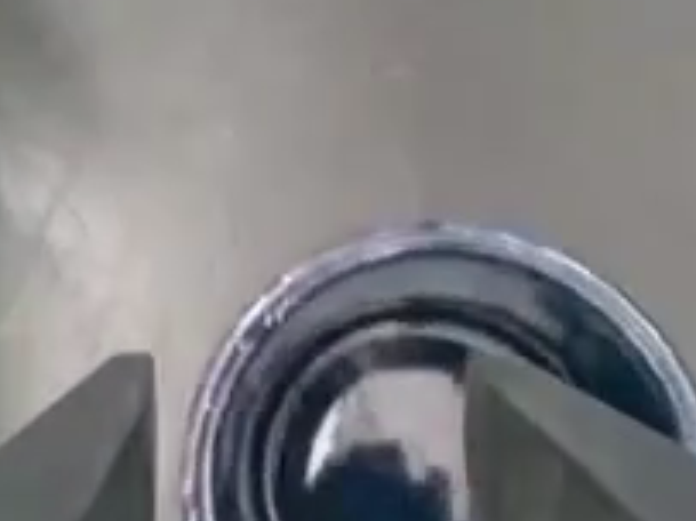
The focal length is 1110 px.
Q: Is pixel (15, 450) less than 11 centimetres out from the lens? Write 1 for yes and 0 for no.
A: 1
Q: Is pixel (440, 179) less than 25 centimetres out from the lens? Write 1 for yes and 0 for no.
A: 0
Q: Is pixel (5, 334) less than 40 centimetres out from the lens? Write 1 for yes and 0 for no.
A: 1
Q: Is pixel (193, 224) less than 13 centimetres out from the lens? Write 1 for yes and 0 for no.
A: 0
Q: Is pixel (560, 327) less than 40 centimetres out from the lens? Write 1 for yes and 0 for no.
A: 1
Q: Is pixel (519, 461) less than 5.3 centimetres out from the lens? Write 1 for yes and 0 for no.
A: 0
